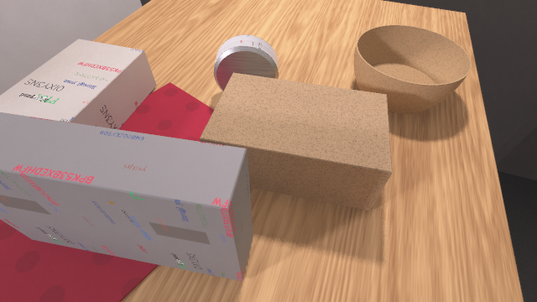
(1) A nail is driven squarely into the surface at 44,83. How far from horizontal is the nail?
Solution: 90°
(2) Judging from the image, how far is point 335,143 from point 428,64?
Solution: 11 inches
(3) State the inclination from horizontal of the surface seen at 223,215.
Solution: 90°
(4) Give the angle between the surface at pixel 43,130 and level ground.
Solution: 0°
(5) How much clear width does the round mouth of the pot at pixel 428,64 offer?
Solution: 6 inches
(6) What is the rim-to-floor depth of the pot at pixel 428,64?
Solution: 2 inches
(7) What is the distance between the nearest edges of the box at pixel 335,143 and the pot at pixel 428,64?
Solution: 2 inches
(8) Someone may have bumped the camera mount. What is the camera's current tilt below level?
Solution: 50°
